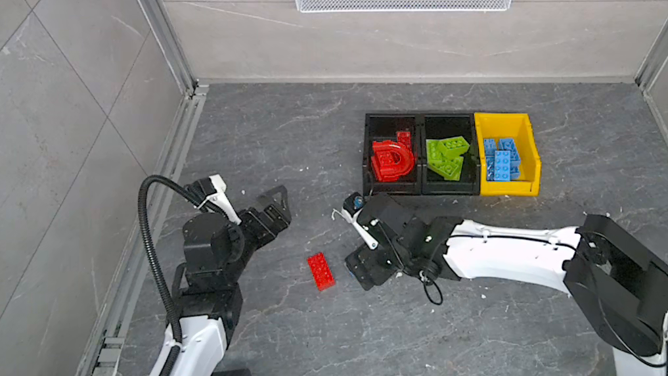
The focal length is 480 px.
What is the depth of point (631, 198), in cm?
102.2
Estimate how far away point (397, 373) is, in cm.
80.4
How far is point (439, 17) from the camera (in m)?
1.122
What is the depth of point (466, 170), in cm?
105.3
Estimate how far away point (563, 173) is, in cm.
106.0
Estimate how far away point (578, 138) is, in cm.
112.1
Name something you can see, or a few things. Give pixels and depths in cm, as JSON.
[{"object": "red lego brick", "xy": [322, 273], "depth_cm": 89.4}]
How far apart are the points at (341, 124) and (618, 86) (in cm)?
71.9
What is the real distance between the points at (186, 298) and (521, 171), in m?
0.704
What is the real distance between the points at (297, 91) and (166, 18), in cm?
34.3
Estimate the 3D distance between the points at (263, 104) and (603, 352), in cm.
89.2
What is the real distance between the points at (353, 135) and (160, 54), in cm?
50.3
